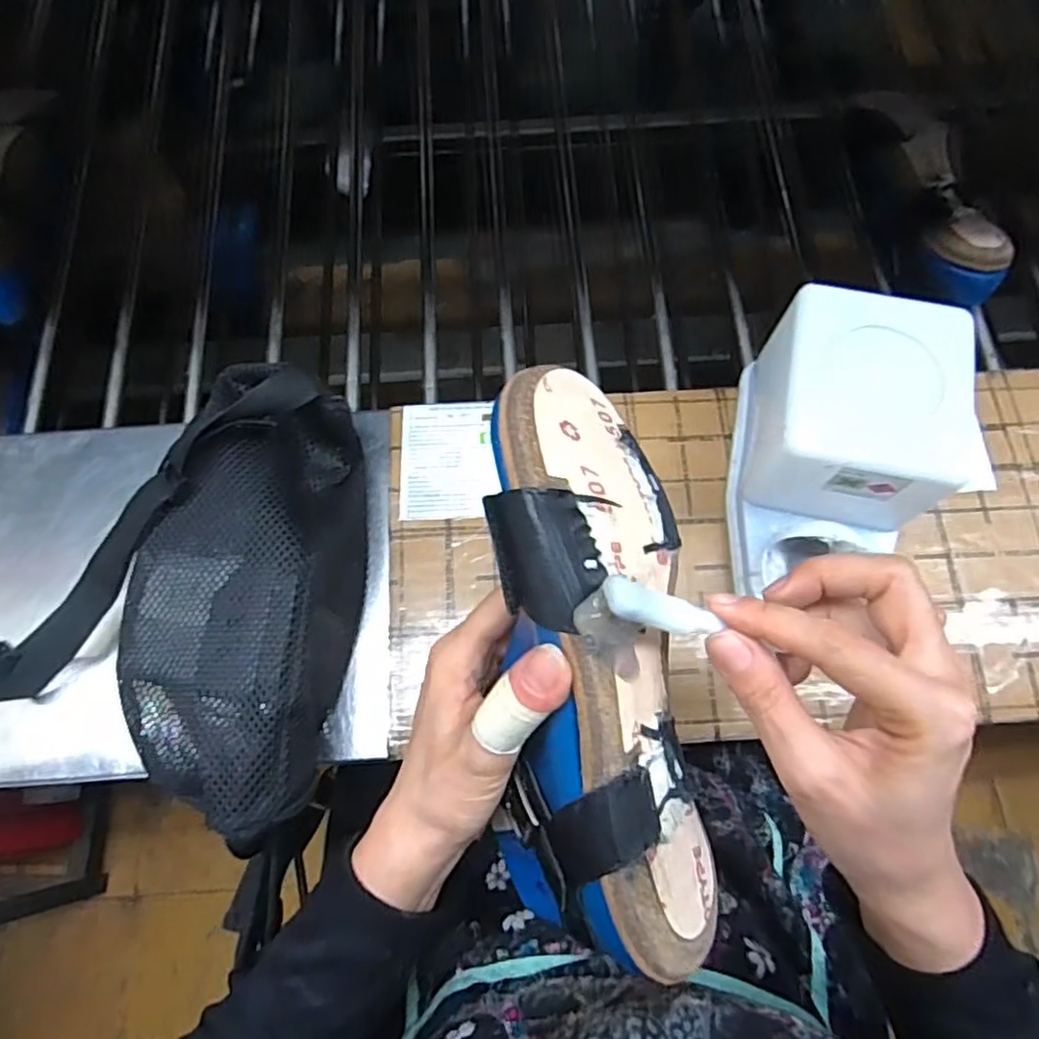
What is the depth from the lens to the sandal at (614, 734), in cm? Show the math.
Edge pixels: (559, 367), (625, 968)
Physical size across the view ~ 23.3 cm
Size in the image = sqrt((625 - 559)**2 + (968 - 367)**2) = 605 px
Focal length ~ 660 px
Distance from the camera = focal length * physical size / size in the image = 660 * 23.3 / 605 = 25.4 cm
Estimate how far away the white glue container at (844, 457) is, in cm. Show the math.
Edge pixels: (968, 313), (739, 591)
Physical size across the view ~ 21.3 cm
Size in the image = sqrt((968 - 739)**2 + (591 - 313)**2) = 360 px
Distance from the camera = focal length * physical size / size in the image = 660 * 21.3 / 360 = 39.0 cm
